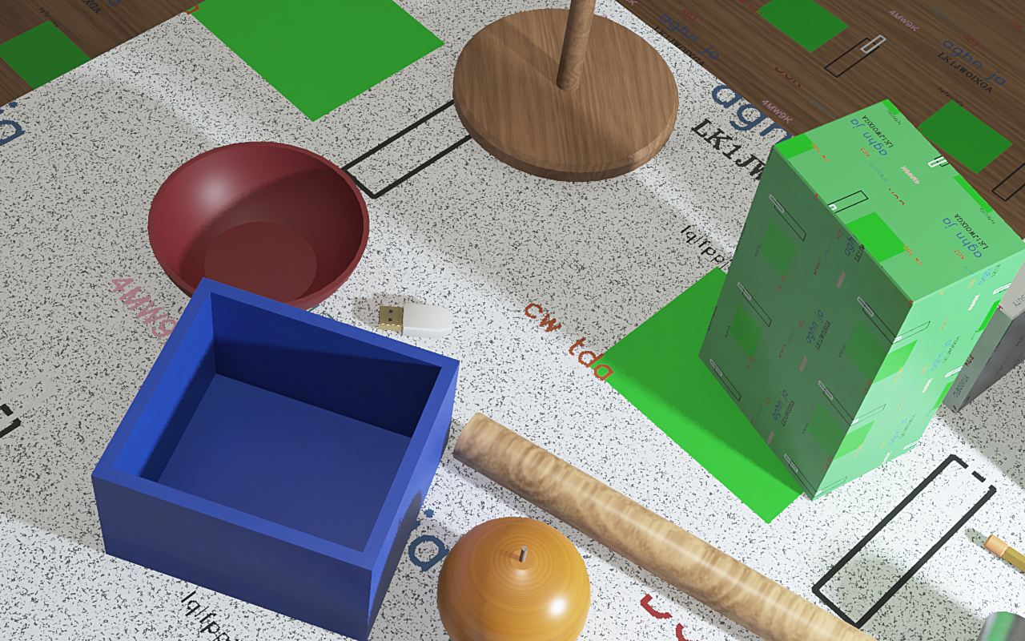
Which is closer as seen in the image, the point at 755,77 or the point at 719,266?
the point at 719,266

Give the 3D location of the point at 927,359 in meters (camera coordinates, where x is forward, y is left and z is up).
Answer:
(0.707, -0.183, -0.017)

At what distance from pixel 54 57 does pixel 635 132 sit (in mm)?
1331

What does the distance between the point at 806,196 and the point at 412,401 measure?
0.20m

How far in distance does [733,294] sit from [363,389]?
181mm

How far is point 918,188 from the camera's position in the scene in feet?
2.25

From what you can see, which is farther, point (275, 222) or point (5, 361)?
point (275, 222)

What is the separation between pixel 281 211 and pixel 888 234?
0.32 meters

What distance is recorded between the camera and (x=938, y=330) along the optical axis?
0.69 m

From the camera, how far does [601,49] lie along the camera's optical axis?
92.4cm

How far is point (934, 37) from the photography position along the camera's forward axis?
223.5cm

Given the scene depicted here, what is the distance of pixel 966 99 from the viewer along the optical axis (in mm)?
2167

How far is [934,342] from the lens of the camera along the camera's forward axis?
0.69 metres

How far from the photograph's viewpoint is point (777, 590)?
71.4 centimetres

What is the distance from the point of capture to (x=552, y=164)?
0.87 m

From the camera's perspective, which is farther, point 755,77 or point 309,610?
point 755,77

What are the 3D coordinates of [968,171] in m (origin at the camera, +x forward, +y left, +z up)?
(2.087, -0.593, 0.194)
